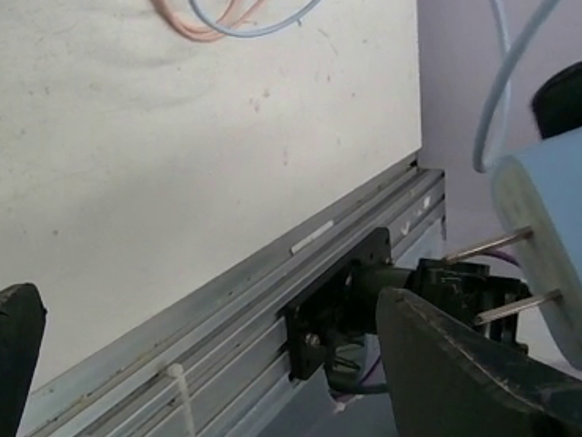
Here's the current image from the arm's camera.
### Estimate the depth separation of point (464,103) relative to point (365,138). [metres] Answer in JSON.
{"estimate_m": 0.159}

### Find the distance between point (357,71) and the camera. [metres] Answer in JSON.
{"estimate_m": 0.571}

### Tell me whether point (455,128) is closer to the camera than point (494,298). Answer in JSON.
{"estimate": false}

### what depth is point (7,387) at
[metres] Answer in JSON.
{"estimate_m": 0.122}

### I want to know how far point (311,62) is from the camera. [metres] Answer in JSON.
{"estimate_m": 0.496}

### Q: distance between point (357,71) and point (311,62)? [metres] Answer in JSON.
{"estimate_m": 0.087}

